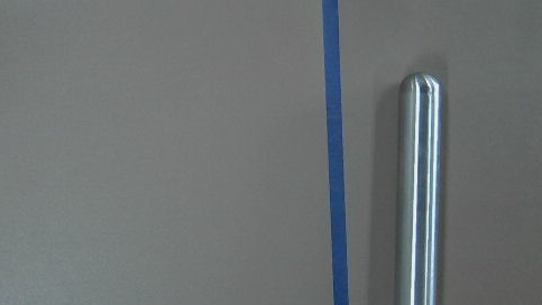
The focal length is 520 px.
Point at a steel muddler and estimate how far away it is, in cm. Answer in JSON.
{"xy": [416, 224], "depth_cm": 33.3}
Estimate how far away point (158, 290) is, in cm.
34.8
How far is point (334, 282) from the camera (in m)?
0.346
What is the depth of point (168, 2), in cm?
33.1
